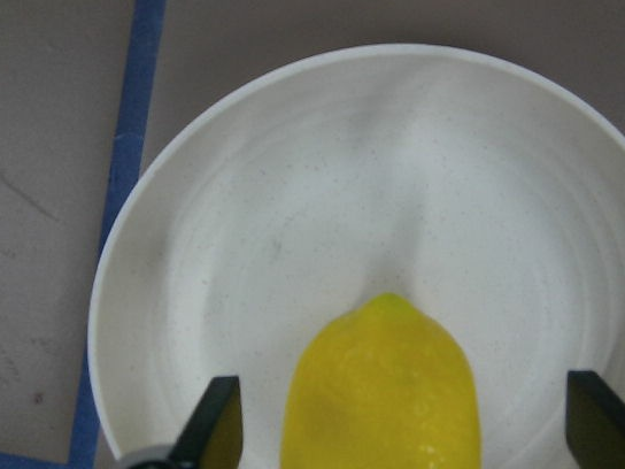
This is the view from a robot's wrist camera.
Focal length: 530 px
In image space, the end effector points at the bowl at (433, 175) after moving up.
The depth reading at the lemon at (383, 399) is 14 centimeters.
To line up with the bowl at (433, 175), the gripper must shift right.
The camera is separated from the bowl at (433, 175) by 19 centimeters.
